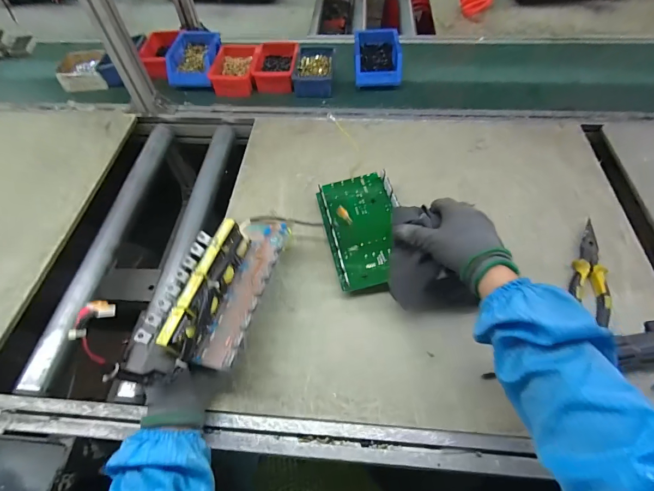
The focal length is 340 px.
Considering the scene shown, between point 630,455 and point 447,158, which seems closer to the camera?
point 630,455

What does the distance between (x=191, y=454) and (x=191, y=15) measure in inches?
41.35

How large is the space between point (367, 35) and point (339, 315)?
2.342 feet

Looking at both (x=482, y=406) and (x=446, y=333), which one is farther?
(x=446, y=333)

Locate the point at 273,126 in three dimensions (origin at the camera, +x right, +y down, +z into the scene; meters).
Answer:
(-0.118, -0.264, 0.765)

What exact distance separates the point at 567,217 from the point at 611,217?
0.254ft

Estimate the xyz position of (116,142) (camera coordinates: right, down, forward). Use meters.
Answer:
(-0.457, -0.224, 0.749)

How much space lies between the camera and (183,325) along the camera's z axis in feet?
1.31

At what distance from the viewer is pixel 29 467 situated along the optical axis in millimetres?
405

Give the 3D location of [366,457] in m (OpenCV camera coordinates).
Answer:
(0.047, 0.252, 0.408)

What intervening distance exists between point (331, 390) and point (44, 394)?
41.6cm

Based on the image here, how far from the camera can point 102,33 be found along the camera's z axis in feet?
2.14

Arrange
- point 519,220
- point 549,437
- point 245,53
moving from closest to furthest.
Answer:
1. point 549,437
2. point 519,220
3. point 245,53

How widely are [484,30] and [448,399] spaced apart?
1.02 metres

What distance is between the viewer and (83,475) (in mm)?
436

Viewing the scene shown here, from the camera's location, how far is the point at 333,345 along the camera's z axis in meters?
0.49

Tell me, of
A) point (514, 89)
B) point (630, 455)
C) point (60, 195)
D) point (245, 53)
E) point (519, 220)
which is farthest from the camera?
point (245, 53)

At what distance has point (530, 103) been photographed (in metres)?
0.78

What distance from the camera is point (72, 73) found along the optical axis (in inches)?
34.75

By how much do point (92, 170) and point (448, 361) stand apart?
0.76 meters

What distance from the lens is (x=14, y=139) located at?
754mm

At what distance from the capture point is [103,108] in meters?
0.82

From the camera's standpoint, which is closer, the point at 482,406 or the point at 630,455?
the point at 630,455
